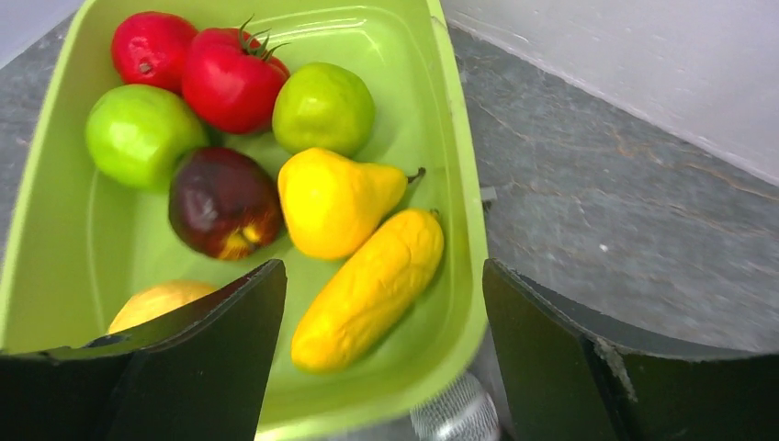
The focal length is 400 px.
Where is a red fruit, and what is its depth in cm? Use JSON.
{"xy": [236, 75], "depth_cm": 27.5}
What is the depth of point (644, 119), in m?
0.337
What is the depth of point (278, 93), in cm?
27.6
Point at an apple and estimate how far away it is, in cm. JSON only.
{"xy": [225, 218], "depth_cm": 24.2}
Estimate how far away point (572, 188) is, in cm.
31.5
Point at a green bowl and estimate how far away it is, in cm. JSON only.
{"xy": [95, 248], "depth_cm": 28.3}
